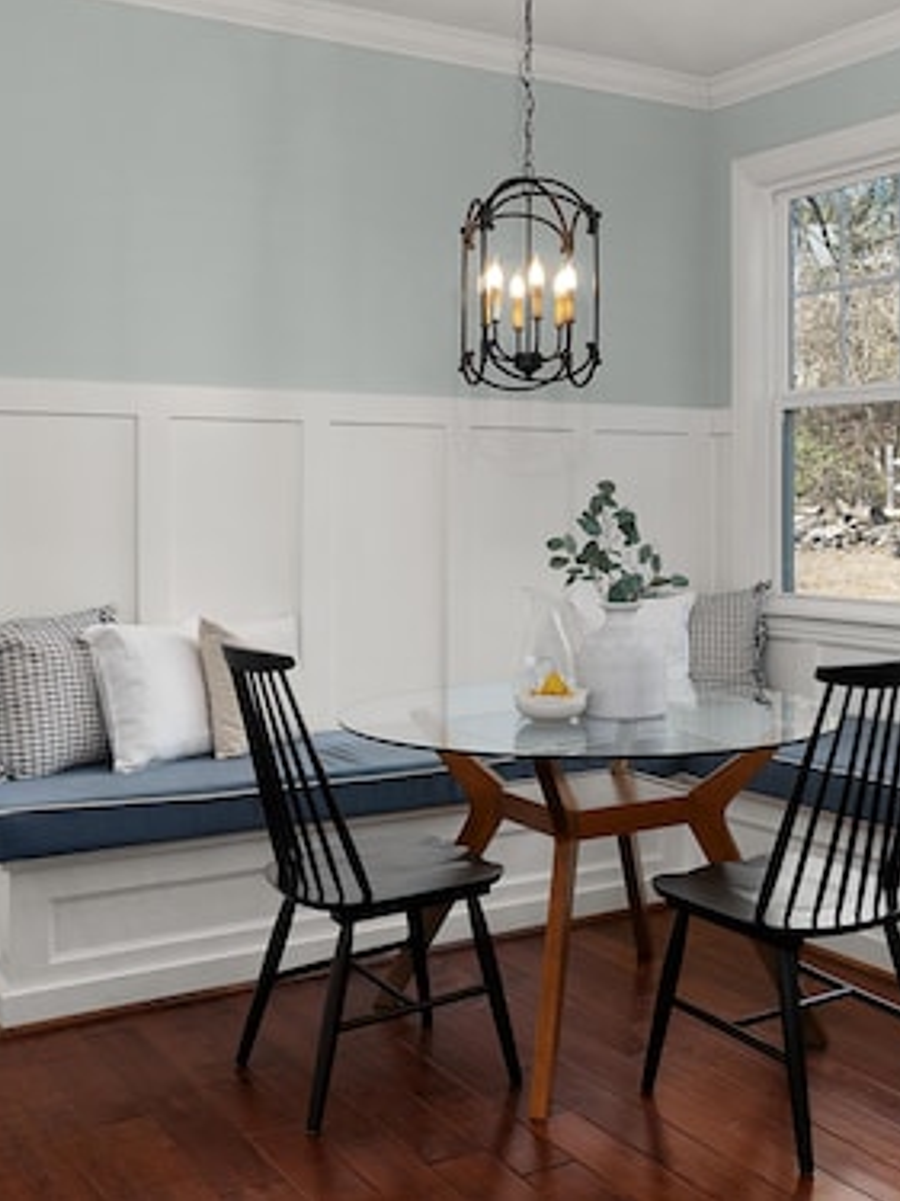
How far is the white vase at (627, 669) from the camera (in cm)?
327.9
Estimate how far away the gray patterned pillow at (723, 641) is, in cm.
496.5
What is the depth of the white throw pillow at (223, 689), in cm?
389.6
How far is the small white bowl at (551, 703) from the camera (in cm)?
322.1
